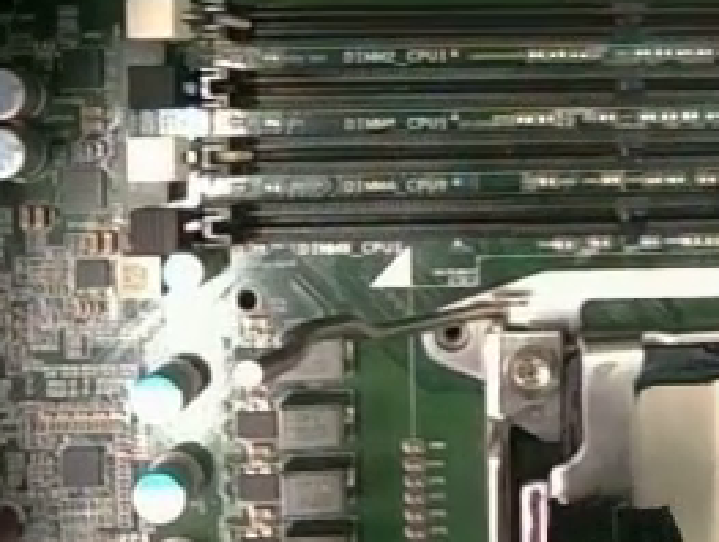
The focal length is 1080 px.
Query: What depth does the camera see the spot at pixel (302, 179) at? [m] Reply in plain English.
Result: Measured from the camera, the spot at pixel (302, 179) is 0.176 m away.
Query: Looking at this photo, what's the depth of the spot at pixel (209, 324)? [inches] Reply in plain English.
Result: Along the camera's viewing axis, the spot at pixel (209, 324) is 7.2 in out.
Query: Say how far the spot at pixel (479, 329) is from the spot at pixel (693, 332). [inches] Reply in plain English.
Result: The estimated distance from the spot at pixel (693, 332) to the spot at pixel (479, 329) is 1.4 in.
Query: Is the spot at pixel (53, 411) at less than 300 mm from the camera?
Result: yes
